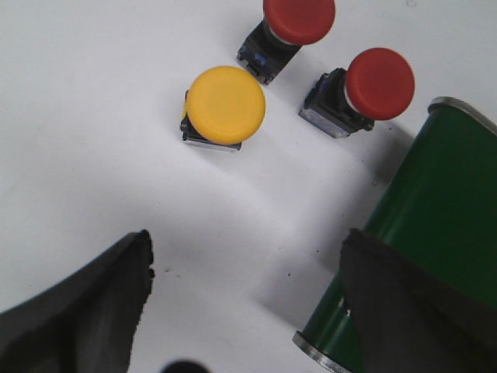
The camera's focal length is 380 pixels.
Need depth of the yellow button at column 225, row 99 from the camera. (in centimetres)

That's 18.5 centimetres.

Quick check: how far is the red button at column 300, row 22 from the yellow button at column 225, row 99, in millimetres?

~57 millimetres

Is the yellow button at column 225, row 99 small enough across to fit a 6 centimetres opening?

yes

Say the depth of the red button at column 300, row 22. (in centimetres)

The red button at column 300, row 22 sits about 19.6 centimetres away.

